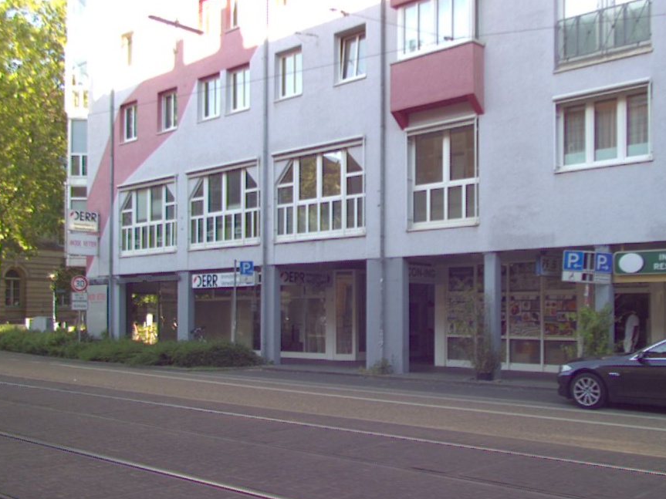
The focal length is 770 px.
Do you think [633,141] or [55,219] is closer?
[633,141]

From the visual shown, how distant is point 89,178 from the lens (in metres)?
31.4

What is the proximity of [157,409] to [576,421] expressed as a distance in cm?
671

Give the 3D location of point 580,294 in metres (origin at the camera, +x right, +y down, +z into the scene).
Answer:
(6.49, 1.14, 20.16)

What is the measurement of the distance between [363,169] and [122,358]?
10289 millimetres

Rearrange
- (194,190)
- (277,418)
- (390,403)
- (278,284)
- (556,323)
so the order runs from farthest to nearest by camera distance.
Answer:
1. (194,190)
2. (278,284)
3. (556,323)
4. (390,403)
5. (277,418)

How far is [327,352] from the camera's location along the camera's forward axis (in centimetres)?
2603

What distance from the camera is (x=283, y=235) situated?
24.6m

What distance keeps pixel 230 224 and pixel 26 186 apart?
14.4 metres

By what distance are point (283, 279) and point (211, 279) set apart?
2880mm

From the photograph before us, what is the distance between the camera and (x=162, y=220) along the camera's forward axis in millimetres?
27859

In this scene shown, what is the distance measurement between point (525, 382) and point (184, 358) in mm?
9977

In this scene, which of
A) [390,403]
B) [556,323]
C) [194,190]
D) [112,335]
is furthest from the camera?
[112,335]

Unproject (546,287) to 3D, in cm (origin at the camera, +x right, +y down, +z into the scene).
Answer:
(580, 100, 2090)

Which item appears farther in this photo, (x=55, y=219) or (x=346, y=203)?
(x=55, y=219)

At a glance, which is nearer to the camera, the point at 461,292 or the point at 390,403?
the point at 390,403

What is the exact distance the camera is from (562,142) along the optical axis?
1785cm

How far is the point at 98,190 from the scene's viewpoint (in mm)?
30953

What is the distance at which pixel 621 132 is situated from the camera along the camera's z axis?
16923 mm

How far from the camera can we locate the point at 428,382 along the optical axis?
1897 centimetres

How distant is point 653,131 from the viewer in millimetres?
16317

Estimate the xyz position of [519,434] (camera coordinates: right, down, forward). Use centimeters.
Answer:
(253, 243, 1028)

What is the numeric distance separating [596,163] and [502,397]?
17.8ft
